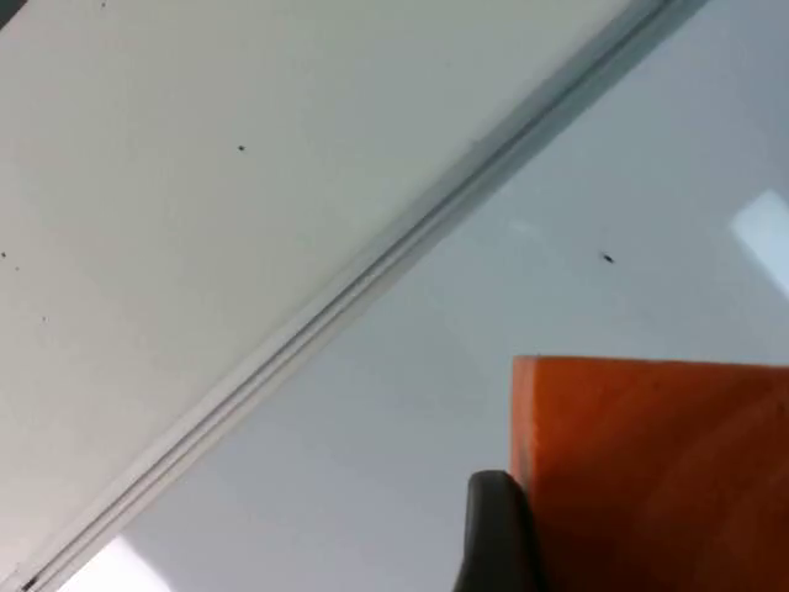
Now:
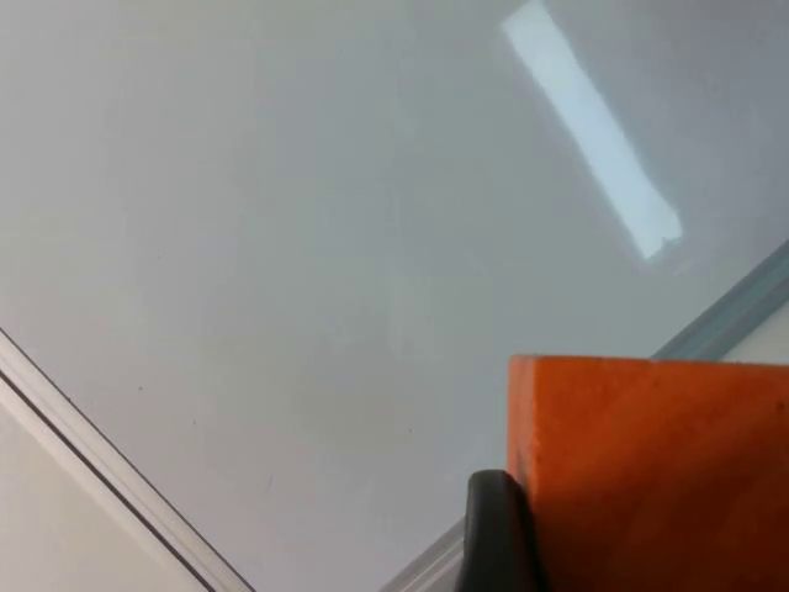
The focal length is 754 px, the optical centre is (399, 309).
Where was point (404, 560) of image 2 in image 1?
out of view
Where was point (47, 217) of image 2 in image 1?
out of view
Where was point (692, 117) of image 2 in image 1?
out of view
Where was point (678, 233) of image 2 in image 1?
out of view
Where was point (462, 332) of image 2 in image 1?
out of view
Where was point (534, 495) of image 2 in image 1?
on the gripper
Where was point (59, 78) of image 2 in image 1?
out of view
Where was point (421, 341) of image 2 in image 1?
out of view
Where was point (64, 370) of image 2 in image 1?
out of view
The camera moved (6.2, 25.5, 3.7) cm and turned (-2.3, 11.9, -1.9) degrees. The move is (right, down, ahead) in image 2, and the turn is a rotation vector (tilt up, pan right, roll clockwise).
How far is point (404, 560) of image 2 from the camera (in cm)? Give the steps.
Same point in image 1: out of view, so can't triangulate
Depth by eye ≈ 27.2 cm
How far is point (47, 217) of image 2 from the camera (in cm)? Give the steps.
Same point in image 1: out of view, so can't triangulate
Depth by eye ≈ 25.1 cm
